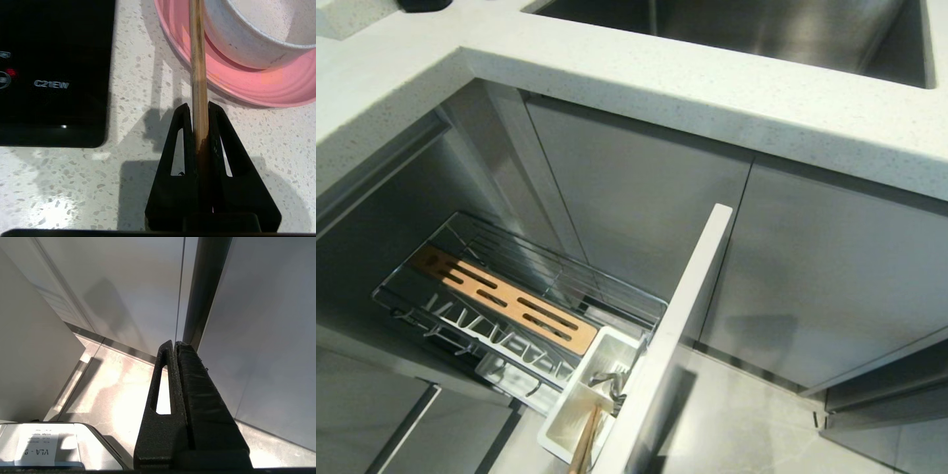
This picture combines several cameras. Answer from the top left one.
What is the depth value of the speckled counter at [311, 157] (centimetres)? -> ~18.3 cm
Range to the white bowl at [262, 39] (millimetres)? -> ~138 mm
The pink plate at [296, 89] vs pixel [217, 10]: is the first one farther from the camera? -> yes
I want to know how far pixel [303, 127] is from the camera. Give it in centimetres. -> ~19.0 cm
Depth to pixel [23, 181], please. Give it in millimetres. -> ~145 mm
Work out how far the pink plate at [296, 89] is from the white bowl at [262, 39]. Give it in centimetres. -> ~7.6 cm
